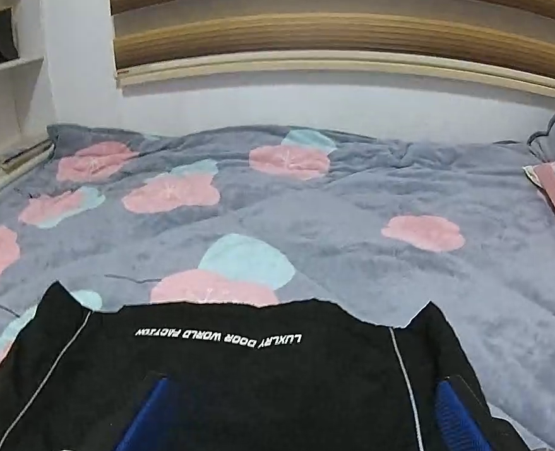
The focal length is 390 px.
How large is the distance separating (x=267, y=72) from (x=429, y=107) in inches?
18.66

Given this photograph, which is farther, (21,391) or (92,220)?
(92,220)

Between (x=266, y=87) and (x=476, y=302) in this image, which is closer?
(x=476, y=302)

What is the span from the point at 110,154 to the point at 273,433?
1095 mm

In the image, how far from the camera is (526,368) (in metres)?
0.384

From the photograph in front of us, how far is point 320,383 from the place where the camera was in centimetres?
31.6

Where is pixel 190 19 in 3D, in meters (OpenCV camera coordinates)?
(-0.257, -0.601, 0.993)

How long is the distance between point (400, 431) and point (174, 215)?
627 millimetres

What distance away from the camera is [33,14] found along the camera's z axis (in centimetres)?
103.3

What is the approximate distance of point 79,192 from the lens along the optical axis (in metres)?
0.956

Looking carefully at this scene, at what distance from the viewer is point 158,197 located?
2.800ft

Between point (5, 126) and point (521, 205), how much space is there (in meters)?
1.667

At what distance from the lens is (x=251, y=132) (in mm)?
1131

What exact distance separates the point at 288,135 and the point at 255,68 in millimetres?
219

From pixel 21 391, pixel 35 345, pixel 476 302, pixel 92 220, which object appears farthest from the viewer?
pixel 92 220

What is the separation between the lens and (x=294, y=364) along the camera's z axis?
33.0 centimetres

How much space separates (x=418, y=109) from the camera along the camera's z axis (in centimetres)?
104.4

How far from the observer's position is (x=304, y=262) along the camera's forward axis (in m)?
0.638

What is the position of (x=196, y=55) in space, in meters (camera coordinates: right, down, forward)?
(-0.240, -0.500, 1.041)

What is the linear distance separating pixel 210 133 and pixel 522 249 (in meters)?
0.902

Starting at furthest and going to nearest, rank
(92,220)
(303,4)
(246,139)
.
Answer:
(246,139), (303,4), (92,220)

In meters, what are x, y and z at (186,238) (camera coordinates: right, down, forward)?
(-0.169, 0.022, 0.709)
